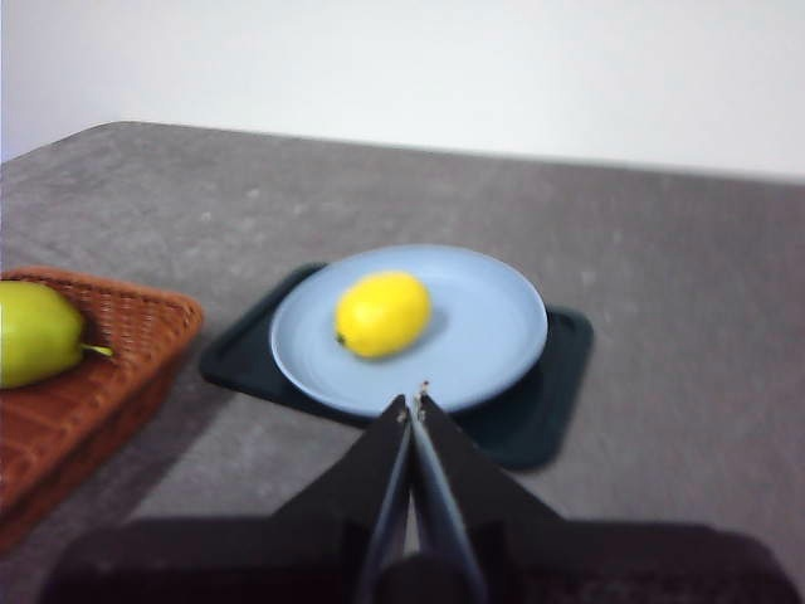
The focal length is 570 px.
farther of the lemon at x=384, y=311 and the brown wicker basket at x=63, y=424 - The lemon
true width of the lemon at x=384, y=311 - 68 mm
deeper of the black tray at x=518, y=427 and the light blue plate at x=482, y=340 - The light blue plate
